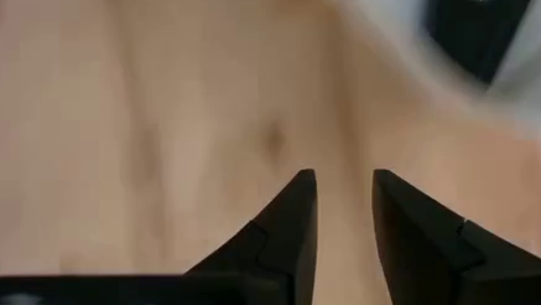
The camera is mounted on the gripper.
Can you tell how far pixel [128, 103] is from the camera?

0.225 meters.

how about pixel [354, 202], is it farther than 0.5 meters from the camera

No.

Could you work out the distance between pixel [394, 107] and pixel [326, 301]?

0.114 meters.

